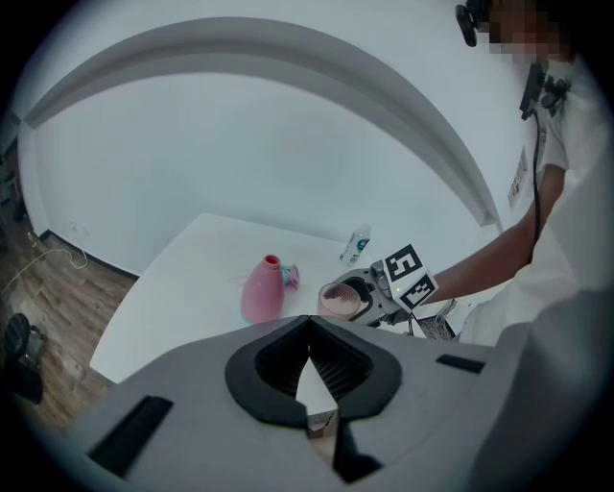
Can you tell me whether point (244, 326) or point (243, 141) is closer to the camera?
Point (244, 326)
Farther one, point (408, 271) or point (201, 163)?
Point (201, 163)
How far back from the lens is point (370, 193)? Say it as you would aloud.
Sixty-six centimetres
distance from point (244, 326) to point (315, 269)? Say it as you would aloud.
Twenty-nine centimetres
